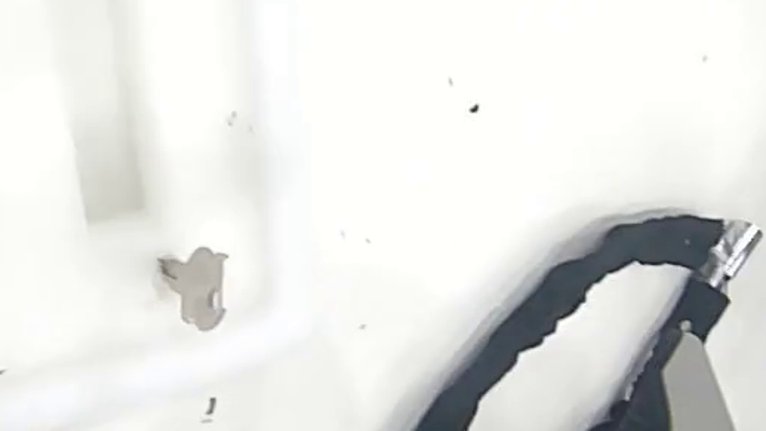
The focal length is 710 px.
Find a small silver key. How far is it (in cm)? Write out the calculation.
Pixel: (193, 282)
Edges: (192, 251), (192, 328)
Apparent size = 328 − 251 = 77 px
Actual size ≈ 3.1 cm
Depth = focal length × actual size ÷ apparent size = 710 × 3.1 ÷ 77 = 28.6 cm
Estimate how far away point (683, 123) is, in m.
0.38
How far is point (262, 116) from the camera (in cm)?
25.9
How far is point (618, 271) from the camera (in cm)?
39.8
